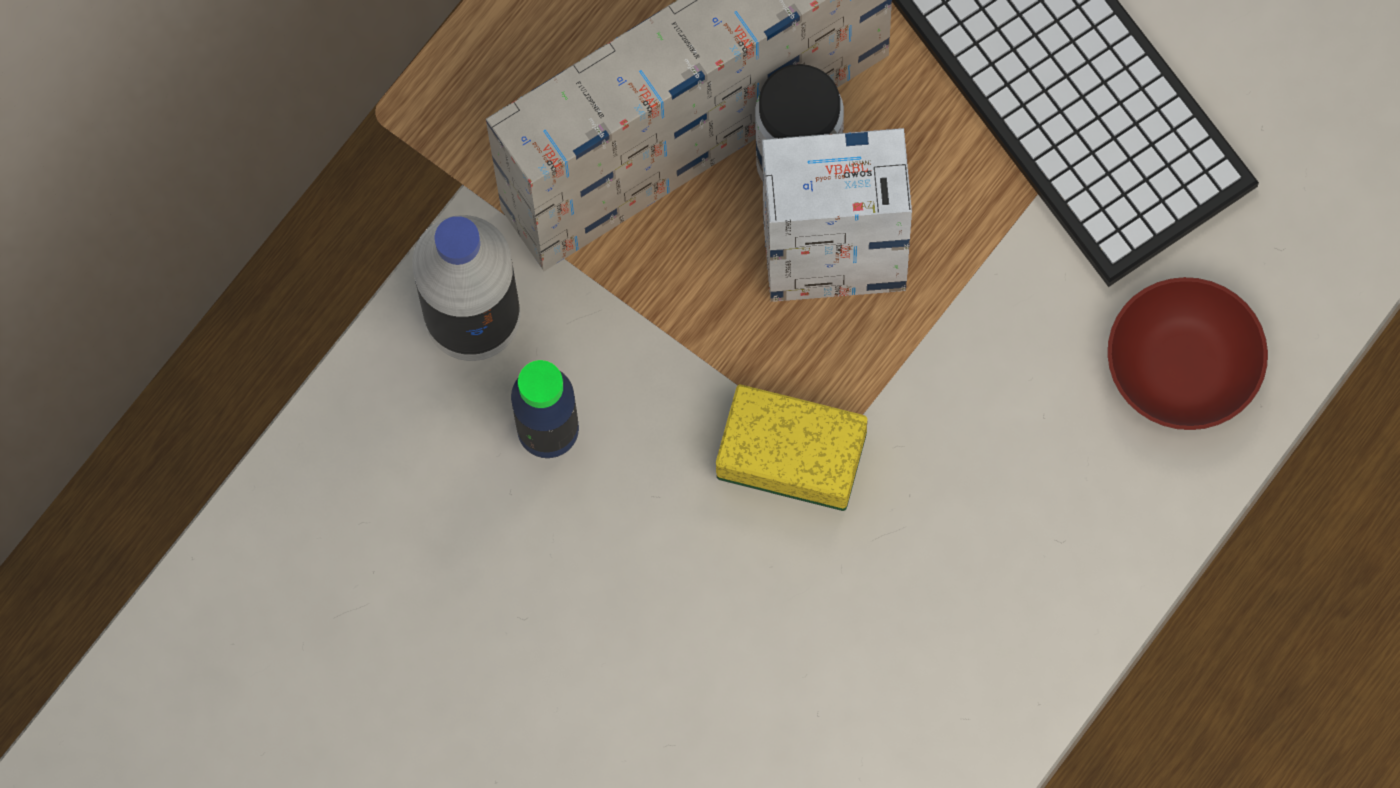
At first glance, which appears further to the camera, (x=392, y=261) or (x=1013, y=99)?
(x=392, y=261)

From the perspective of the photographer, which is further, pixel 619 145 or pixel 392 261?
pixel 392 261

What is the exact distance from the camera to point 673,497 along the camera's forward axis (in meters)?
3.381

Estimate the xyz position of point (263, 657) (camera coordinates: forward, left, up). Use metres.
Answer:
(3.352, 0.300, -0.181)

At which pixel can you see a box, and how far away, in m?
(836, 214), 3.258 m

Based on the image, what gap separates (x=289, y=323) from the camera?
4.354m

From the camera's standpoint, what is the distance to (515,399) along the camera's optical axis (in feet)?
10.874

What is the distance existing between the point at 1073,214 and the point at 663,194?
28.9 centimetres

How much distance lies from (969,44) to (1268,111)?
0.217m

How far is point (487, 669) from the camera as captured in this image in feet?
10.980

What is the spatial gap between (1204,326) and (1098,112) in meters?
0.171

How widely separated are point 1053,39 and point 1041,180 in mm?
105

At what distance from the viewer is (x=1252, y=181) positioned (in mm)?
3426

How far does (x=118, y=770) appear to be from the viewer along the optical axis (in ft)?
10.927

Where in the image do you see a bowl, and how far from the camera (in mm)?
(1187,353), 3400 mm

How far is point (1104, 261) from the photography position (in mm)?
3410

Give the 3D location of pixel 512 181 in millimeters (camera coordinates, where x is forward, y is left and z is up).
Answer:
(3320, 128, 145)

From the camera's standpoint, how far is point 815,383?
11.162ft
